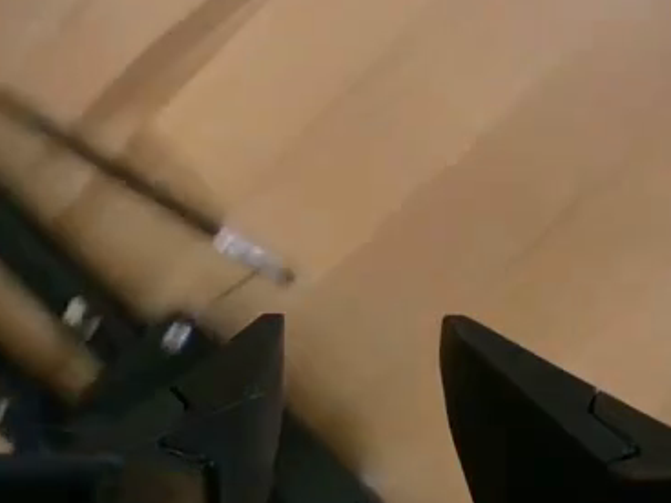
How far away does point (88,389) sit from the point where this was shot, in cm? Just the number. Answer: 22.8
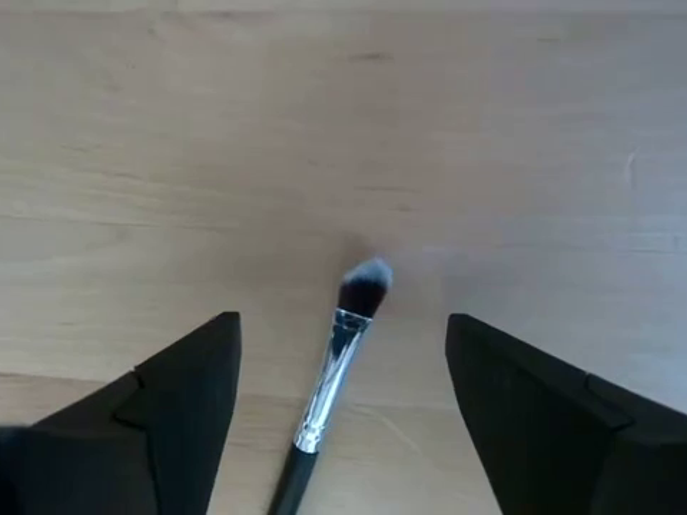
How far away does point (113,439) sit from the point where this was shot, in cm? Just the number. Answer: 5.1
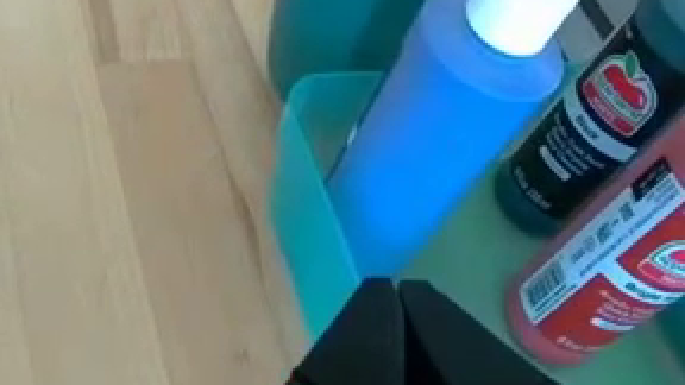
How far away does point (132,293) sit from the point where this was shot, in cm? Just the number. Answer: 30.4
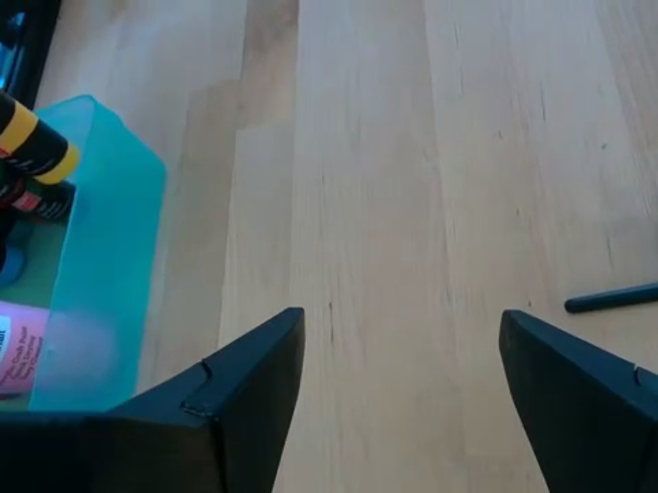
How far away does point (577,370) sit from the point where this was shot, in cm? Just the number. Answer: 7.1
